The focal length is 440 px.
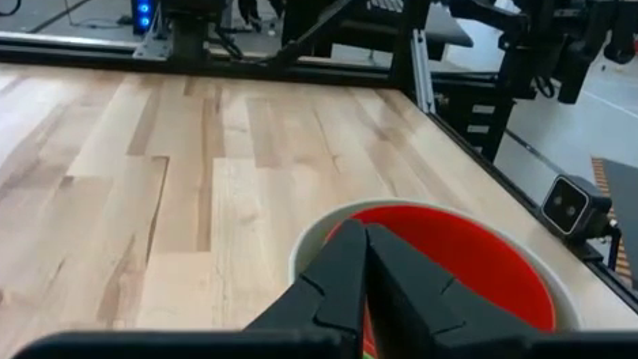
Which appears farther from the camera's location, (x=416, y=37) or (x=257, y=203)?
(x=416, y=37)

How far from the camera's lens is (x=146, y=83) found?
57.2 cm

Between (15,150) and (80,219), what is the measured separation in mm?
142

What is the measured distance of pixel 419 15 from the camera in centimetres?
69.7

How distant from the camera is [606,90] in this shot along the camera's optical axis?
9.825 feet

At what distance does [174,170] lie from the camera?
0.416 m

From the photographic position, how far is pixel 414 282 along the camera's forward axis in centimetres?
7.5

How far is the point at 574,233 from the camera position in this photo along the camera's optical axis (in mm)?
387

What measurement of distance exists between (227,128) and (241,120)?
0.026 meters

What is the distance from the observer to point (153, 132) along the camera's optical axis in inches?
18.58

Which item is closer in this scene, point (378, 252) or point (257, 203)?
point (378, 252)

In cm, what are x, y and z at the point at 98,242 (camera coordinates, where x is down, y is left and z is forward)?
(4.6, 16.2, 32.6)

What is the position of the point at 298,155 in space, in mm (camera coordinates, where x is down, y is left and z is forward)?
(-25, 21, 463)

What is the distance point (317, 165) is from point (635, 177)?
81.55 inches

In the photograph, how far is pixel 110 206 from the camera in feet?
1.199

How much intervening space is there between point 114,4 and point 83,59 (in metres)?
3.380

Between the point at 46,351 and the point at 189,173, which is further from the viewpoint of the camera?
the point at 189,173

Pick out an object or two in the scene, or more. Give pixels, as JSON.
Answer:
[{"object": "red bowl", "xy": [482, 260]}]
